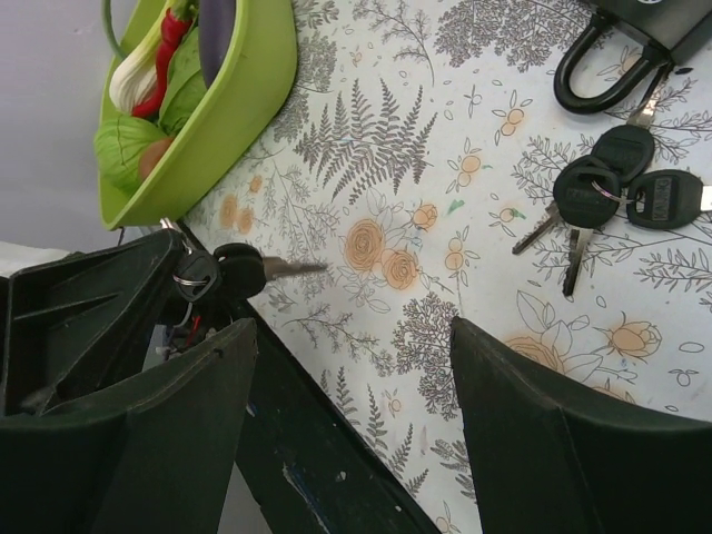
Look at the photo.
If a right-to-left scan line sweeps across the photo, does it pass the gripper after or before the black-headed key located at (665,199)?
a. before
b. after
b
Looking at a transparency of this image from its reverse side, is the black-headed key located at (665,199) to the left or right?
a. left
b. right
a
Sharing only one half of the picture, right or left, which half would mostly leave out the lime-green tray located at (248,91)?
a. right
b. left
a
